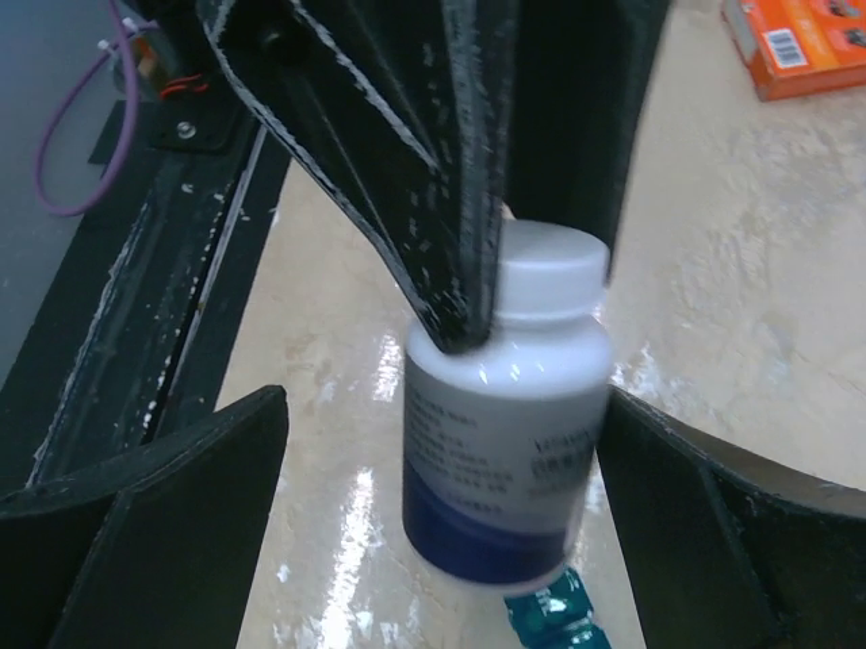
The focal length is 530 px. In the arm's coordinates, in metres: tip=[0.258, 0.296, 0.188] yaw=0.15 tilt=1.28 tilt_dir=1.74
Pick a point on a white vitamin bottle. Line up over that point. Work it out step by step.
White vitamin bottle: pixel (504, 418)
Going straight down, the gripper lands at: (438, 396)
Gap right in the picture ≈ 0.017 m
Gap up in the picture ≈ -0.015 m
Picture right, in the arm's axes = (cos(yaw), sin(yaw)) = (cos(0.15), sin(0.15)) = (0.989, 0.149)
Picture up, in the arm's axes = (-sin(yaw), cos(yaw)) = (-0.149, 0.989)
Move = gap right · picture right + gap up · picture up = 0.017 · (0.989, 0.149) + (-0.015) · (-0.149, 0.989) = (0.019, -0.012) m
Goal = tip + move = (0.258, 0.296) + (0.019, -0.012) = (0.277, 0.284) m
Distance to move = √(0.019² + (-0.012)²) = 0.022 m
Lined up to begin with (within 0.02 m)? 0.022 ≥ 0.02, so no
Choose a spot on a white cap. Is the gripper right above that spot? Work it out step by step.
White cap: pixel (551, 264)
Going straight down, the gripper lands at: (438, 396)
Gap right in the picture ≈ 0.027 m
Gap up in the picture ≈ 0.012 m
Picture right, in the arm's axes = (cos(yaw), sin(yaw)) = (cos(0.15), sin(0.15)) = (0.989, 0.149)
Picture up, in the arm's axes = (-sin(yaw), cos(yaw)) = (-0.149, 0.989)
Move = gap right · picture right + gap up · picture up = 0.027 · (0.989, 0.149) + 0.012 · (-0.149, 0.989) = (0.025, 0.016) m
Goal = tip + move = (0.258, 0.296) + (0.025, 0.016) = (0.283, 0.312) m
Distance to move = √(0.025² + 0.016²) = 0.030 m
Lined up (within 0.02 m)? 0.030 ≥ 0.02, so no
